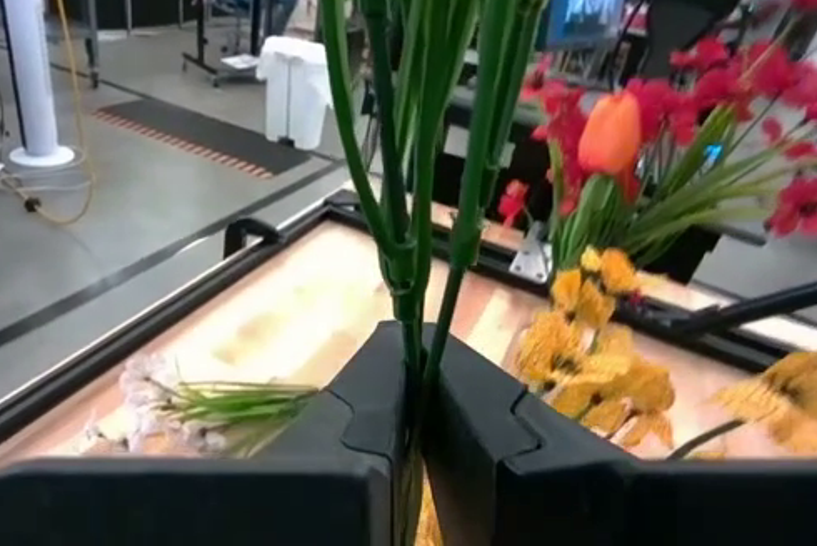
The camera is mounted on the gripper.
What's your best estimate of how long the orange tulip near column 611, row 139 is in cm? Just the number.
4.4
